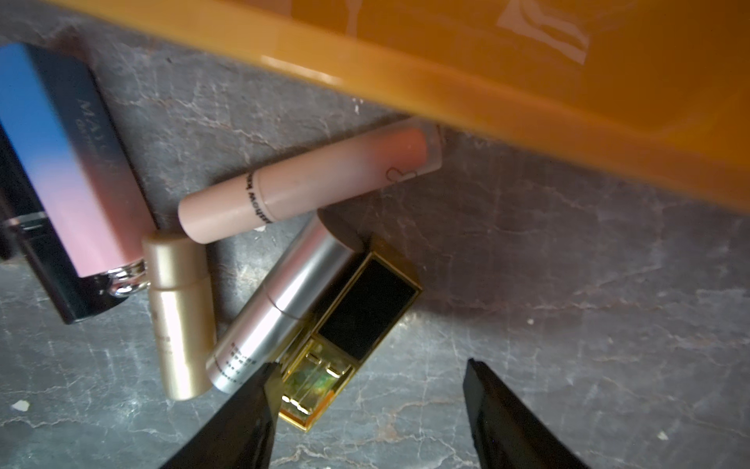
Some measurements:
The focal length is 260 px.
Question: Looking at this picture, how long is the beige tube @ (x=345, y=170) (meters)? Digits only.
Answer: 0.093

